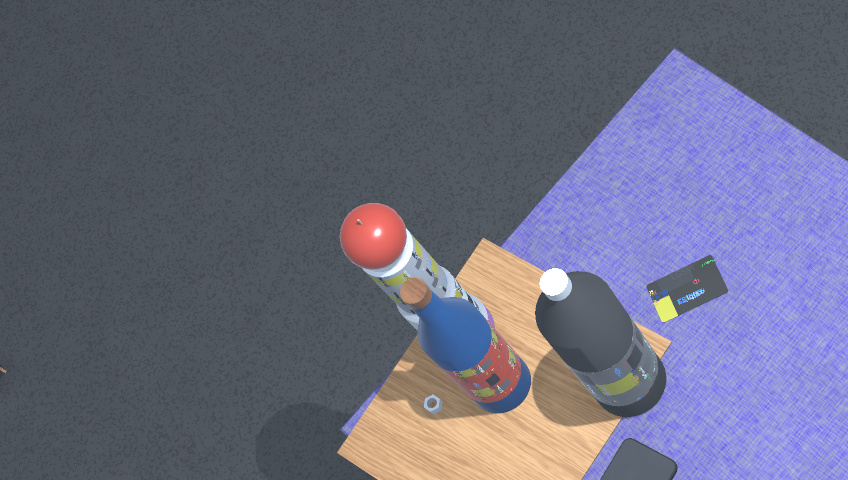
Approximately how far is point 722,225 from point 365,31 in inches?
50.46

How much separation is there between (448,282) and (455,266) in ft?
3.137

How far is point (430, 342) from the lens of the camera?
81.15 inches

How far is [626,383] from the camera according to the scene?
6.838ft

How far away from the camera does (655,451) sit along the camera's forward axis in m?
2.139

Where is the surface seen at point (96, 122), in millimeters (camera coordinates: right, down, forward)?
(-613, -220, 3505)

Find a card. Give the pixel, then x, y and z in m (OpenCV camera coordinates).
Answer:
[687,288], at (0.311, 0.057, 2.213)

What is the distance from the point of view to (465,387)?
2157mm

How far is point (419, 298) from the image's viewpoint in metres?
1.983

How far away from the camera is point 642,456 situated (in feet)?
7.025

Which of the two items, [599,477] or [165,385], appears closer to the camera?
[599,477]

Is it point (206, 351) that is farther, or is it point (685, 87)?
point (206, 351)

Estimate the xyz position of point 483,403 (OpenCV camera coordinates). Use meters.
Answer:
(0.070, 0.192, 2.204)

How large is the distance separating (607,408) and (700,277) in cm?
19.5

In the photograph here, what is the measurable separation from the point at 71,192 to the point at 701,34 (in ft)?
3.905

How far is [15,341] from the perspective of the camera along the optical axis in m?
3.369

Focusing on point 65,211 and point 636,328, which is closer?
point 636,328

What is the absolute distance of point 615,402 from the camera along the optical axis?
2.127 m
